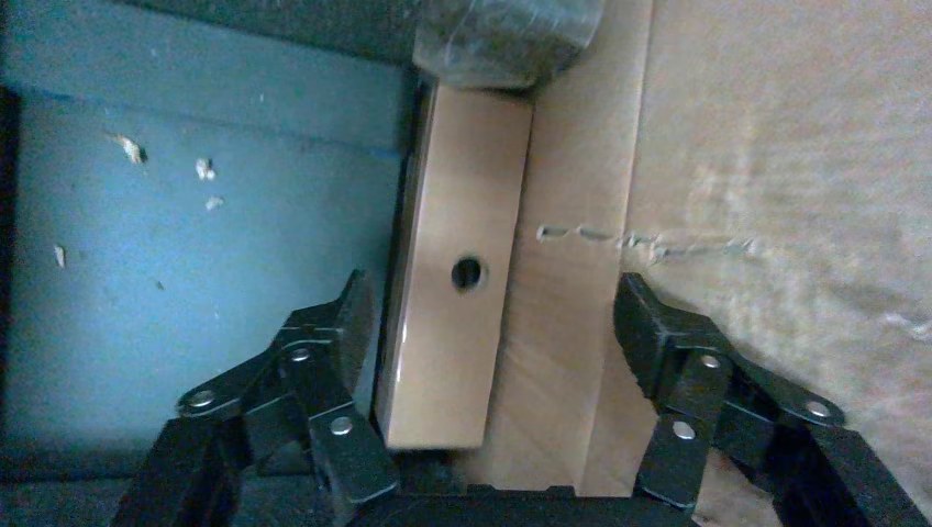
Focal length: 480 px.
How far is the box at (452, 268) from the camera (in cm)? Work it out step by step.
Physical size ≈ 16.5 cm
Edge pixels: (425, 448), (479, 91)
Size in the image = √((479 − 425)² + (448 − 91)²) = 361 px
Depth = focal length × physical size ÷ size in the image = 480 × 16.5 ÷ 361 = 21.9 cm
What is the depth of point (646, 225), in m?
0.155
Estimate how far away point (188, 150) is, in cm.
21.9
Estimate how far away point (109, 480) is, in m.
0.235
